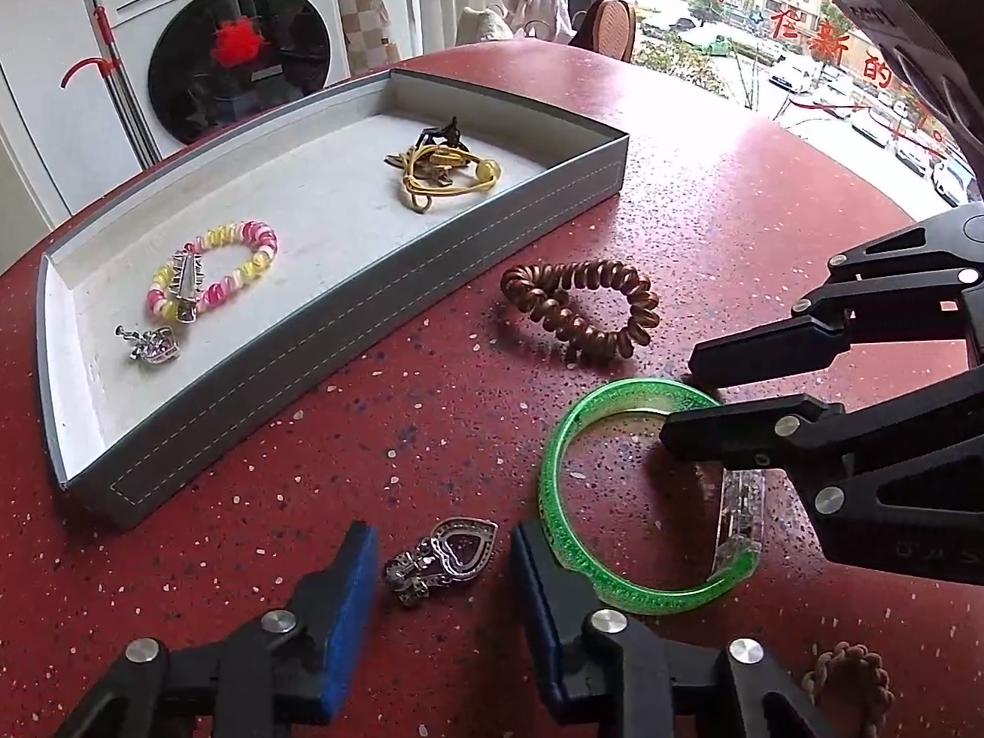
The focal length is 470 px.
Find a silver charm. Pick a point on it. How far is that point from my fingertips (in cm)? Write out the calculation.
Where the fingertips would meet: pixel (442, 535), depth ≈ 13.1 cm
Silver charm: pixel (428, 566), depth ≈ 12.0 cm
Forward = object depth − fingertip depth = 12.0 − 13.1 = -1.1 cm
Right of the fingertips ≈ -0.4 cm
Down from the fingertips ≈ 0.6 cm
Straight-line distance = √(forward² + right² + down²) = √((-1.1)² + (-0.4)² + 0.6²) = 1.3 cm
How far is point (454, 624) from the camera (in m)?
0.12
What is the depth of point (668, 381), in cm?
13.9
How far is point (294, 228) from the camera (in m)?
0.22
